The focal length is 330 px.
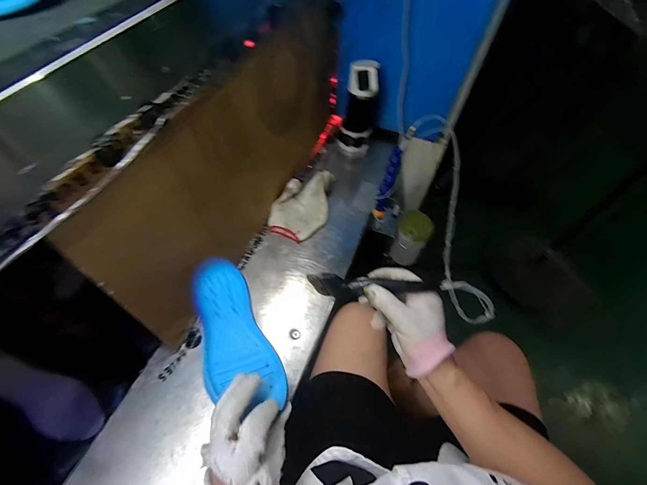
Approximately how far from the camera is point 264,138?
58.1 centimetres

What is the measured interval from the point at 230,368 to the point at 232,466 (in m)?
0.114

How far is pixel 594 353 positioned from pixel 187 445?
5.535 ft

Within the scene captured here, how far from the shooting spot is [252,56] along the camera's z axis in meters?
0.494

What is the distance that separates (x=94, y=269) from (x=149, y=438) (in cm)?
28.4

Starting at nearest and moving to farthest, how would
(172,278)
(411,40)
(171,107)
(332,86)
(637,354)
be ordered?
1. (171,107)
2. (172,278)
3. (411,40)
4. (332,86)
5. (637,354)

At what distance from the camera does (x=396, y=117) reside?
79.9 centimetres

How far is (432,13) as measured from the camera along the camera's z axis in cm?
61.9

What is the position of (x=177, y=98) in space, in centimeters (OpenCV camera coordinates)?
(-16.9, -16.7, 37.7)

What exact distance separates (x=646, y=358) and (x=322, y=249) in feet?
5.027

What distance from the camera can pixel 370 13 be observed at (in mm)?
657

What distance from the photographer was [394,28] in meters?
0.659

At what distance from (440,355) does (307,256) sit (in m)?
0.351

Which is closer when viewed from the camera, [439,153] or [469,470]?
[469,470]

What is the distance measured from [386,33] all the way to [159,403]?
794mm

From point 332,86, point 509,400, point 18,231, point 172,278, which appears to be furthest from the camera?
point 332,86

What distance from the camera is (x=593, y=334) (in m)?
1.417

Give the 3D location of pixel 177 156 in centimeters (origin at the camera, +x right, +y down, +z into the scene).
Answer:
(-17.9, -10.6, 40.1)

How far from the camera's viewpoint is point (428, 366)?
350 mm

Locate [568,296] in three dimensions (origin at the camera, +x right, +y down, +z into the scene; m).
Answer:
(1.110, 0.247, 1.478)

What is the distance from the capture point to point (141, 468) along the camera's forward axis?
0.447m

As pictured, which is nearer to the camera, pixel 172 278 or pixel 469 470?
pixel 469 470

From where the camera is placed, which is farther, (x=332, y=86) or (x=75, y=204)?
(x=332, y=86)
